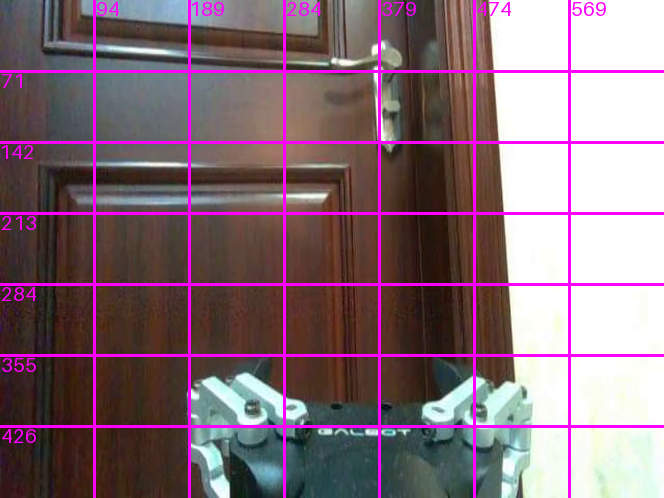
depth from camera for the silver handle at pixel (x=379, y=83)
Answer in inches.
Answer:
I'd estimate 21.9 inches.
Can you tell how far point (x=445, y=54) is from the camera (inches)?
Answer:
Roughly 19.3 inches from the viewpoint.
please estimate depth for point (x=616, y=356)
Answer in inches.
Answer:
It's roughly 19.5 inches from the lens.
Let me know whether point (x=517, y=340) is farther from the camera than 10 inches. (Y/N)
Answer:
Y
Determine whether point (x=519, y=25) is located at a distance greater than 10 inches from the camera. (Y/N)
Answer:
Y
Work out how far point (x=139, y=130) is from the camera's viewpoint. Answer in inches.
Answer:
Approximately 19.1 inches.
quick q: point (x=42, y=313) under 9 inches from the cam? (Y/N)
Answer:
N
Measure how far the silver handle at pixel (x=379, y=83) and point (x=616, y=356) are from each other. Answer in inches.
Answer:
Approximately 18.7 inches.
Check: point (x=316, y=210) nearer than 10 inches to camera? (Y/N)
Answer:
N
